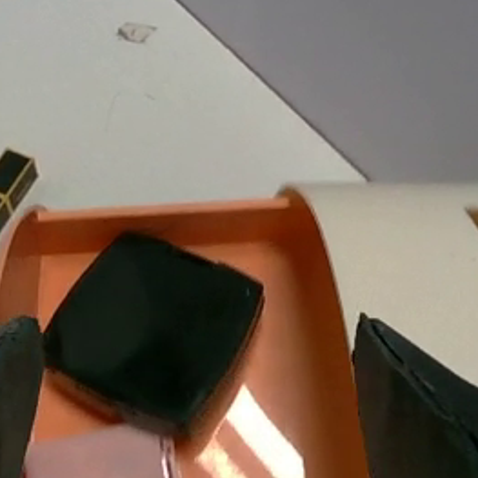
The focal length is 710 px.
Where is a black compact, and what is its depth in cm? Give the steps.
Location: (151, 328)
Edge pixels: (71, 291), (229, 370)
Span in the image = sqrt((229 - 71)^2 + (370 - 291)^2) = 177 px
Actual span ≈ 6.4 cm
Distance from the camera = focal length * actual span / span in the image = 710 * 6.4 / 177 = 25.7 cm
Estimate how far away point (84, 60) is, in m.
0.575
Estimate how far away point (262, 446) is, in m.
0.249
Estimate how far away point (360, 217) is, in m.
0.233
